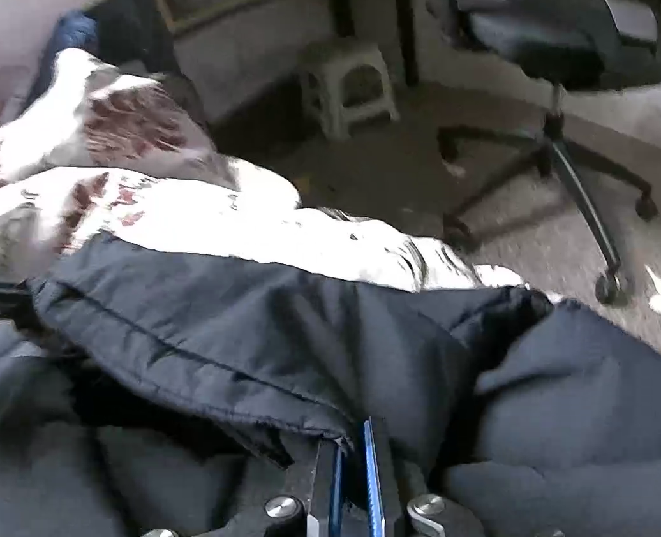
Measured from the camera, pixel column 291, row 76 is 1409 mm away.
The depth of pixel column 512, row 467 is 112 mm.
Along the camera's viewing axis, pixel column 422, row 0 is 1238 mm out.
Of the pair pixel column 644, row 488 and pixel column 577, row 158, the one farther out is pixel column 577, row 158.
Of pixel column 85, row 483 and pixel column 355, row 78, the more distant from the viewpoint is pixel column 355, row 78.
